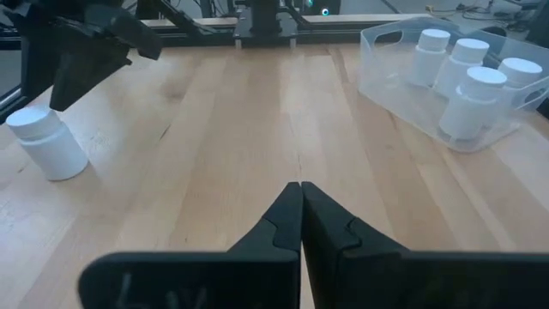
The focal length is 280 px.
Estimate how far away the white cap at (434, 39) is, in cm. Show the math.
True size ~ 3.4 cm
Endpoints: (420, 37), (447, 42)
Size in pixels = sqrt((447 - 420)**2 + (42 - 37)**2) = 27 px
Distance from the camera = focal length * true size / size in pixels = 280 * 3.4 / 27 = 35.3 cm
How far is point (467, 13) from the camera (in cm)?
331.4
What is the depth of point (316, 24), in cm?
58.1
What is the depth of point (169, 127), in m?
0.359
